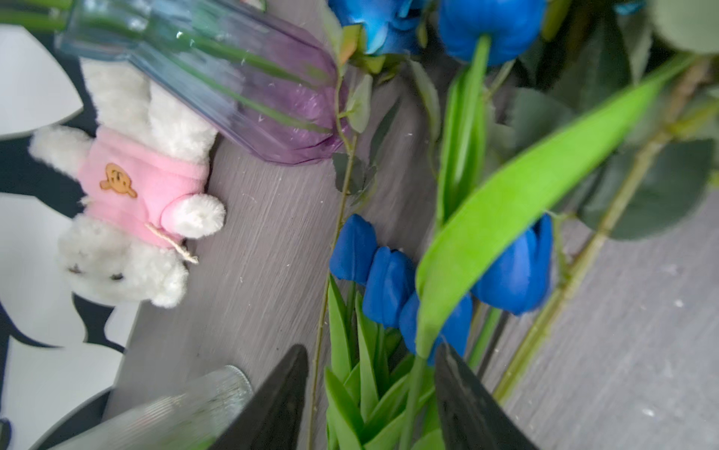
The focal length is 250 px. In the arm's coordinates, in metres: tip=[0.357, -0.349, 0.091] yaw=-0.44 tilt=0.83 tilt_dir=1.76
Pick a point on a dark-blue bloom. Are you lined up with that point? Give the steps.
Dark-blue bloom: at (350, 261)
Spot straight below the gripper: (431, 320)
Offset right in the image: about -0.040 m
Offset up in the image: about 0.034 m
Image right, in the arm's axes = (cos(yaw), sin(yaw)) = (cos(-0.44), sin(-0.44)) = (0.905, -0.426)
Image up, in the arm's axes = (-sin(yaw), cos(yaw)) = (0.426, 0.905)
Move = offset right * image right + offset up * image up = -0.040 * (0.905, -0.426) + 0.034 * (0.426, 0.905) = (-0.022, 0.048) m
Goal = tip + move = (0.357, -0.349) + (-0.022, 0.048) = (0.335, -0.301) m
Distance to move = sqrt((-0.022)^2 + 0.048^2) = 0.053 m
Lined up (within 0.02 m)? 0.053 >= 0.02, so no
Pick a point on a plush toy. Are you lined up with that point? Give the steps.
Plush toy: at (140, 169)
Spot straight below the gripper: (431, 320)
Offset right in the image: about -0.282 m
Offset up in the image: about 0.126 m
Image right, in the arm's axes = (cos(yaw), sin(yaw)) = (cos(-0.44), sin(-0.44)) = (0.905, -0.426)
Image up, in the arm's axes = (-sin(yaw), cos(yaw)) = (0.426, 0.905)
Move = offset right * image right + offset up * image up = -0.282 * (0.905, -0.426) + 0.126 * (0.426, 0.905) = (-0.202, 0.234) m
Goal = tip + move = (0.357, -0.349) + (-0.202, 0.234) = (0.155, -0.115) m
Distance to move = sqrt((-0.202)^2 + 0.234^2) = 0.309 m
Lined up (within 0.02 m)? 0.309 >= 0.02, so no
